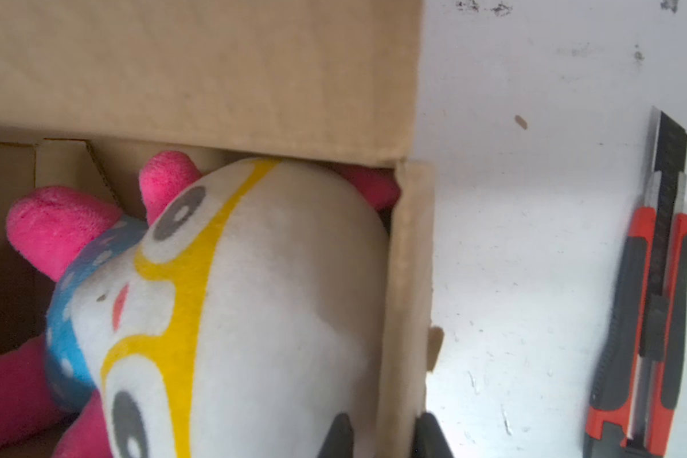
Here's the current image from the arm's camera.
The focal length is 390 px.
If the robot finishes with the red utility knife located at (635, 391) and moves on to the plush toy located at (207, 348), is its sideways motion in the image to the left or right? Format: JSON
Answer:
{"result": "left"}
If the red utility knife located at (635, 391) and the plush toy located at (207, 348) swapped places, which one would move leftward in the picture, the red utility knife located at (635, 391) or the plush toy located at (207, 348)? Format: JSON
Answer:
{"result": "the red utility knife"}
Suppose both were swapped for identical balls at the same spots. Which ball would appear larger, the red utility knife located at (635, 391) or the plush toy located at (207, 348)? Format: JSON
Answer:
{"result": "the plush toy"}
